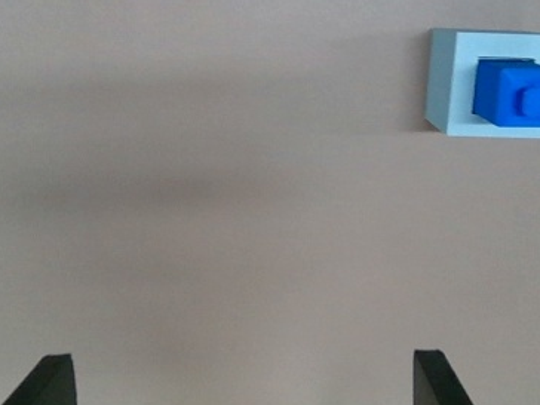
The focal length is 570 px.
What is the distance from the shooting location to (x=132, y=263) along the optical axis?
24.69 inches

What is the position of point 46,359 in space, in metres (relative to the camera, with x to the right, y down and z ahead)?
(-0.065, 0.046, 0.174)

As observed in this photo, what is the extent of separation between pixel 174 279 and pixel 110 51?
25.0 centimetres

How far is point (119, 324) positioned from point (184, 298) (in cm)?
8.0

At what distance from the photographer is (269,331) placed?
653 millimetres

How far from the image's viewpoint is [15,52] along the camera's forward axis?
1.819ft

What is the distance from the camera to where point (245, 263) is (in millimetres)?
626

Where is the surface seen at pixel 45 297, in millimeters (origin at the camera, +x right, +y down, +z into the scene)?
(-246, 103, 642)

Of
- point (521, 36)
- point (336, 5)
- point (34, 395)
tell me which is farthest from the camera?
point (336, 5)

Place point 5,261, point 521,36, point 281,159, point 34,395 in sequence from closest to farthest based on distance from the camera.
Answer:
point 34,395 < point 521,36 < point 281,159 < point 5,261

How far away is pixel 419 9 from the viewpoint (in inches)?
21.08

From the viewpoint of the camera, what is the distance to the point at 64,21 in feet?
1.78

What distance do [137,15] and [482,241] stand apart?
1.401ft

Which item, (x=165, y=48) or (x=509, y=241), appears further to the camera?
(x=509, y=241)

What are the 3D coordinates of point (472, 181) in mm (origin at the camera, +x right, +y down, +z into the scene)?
(212, -22, 592)

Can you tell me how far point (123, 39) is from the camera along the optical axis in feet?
1.80

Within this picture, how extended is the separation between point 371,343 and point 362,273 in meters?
0.09

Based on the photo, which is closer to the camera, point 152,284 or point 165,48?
point 165,48

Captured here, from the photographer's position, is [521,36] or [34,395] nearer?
[34,395]

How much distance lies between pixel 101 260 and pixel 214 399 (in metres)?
0.21

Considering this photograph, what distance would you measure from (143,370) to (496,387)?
1.338 ft

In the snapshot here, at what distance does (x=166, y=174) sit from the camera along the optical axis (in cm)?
59.3

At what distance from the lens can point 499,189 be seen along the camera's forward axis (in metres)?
0.59
